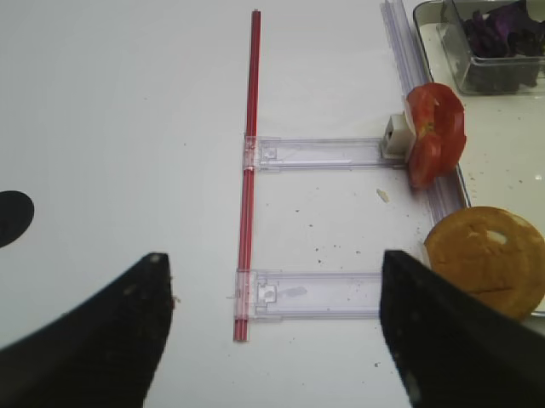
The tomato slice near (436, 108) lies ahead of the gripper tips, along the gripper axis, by 0.253 meters.
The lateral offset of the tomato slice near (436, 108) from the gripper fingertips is 0.141 meters right.
